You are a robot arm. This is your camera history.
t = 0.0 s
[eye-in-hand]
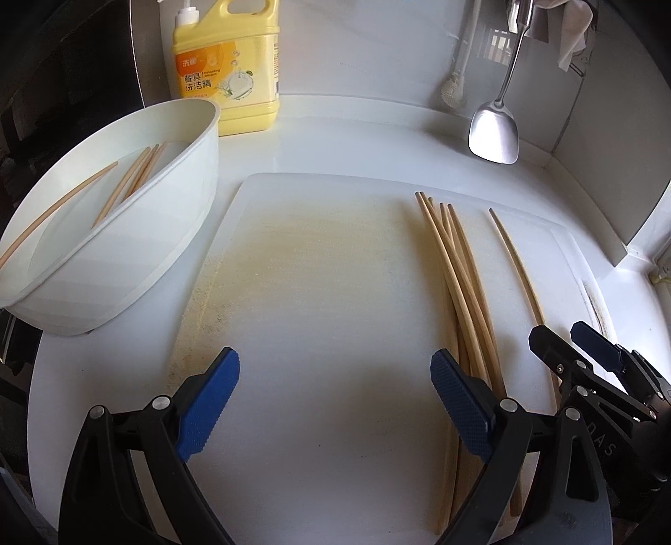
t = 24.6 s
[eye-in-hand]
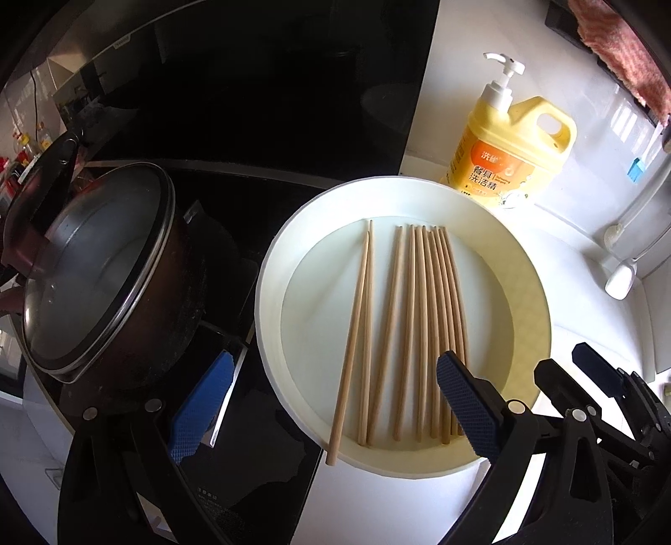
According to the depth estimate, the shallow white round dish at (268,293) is 0.211 meters from the camera.
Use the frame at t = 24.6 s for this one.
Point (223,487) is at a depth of 0.177 meters.
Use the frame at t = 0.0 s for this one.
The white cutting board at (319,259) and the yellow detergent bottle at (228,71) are 0.272 meters apart.
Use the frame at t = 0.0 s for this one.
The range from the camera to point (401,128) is 0.340 meters.
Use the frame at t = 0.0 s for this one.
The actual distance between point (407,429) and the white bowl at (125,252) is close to 0.176 meters.
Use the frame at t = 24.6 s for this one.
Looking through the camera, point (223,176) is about 0.364 meters away.
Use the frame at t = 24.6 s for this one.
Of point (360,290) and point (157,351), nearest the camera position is point (157,351).
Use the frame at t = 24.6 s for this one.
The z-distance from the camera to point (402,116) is 0.238 meters.
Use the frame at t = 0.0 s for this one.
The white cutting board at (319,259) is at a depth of 0.163 meters.
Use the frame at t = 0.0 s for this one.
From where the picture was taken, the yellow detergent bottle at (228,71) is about 0.213 meters away.
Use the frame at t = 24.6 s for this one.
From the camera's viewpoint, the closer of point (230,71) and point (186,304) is point (186,304).
